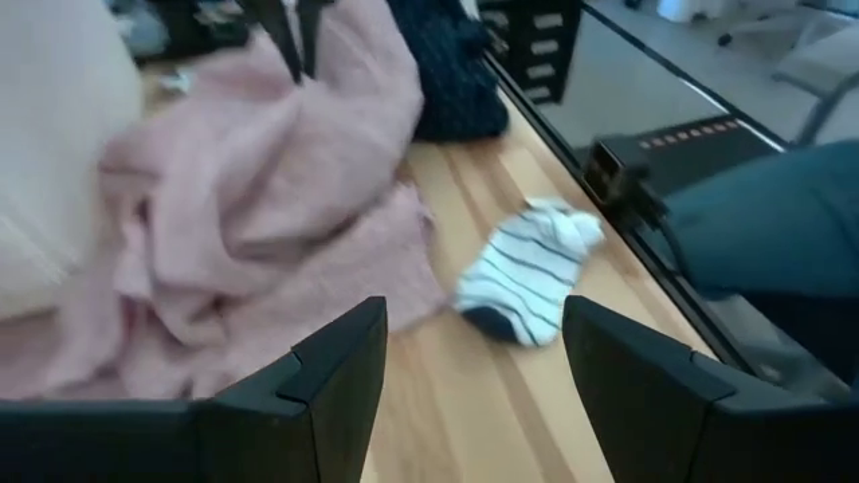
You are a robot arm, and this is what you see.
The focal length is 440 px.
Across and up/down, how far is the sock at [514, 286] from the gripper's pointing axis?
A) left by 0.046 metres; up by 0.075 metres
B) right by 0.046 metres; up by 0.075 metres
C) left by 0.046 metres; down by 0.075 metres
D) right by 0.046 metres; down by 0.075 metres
D
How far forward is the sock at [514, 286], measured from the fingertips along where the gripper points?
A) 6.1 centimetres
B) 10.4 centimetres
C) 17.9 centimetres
C
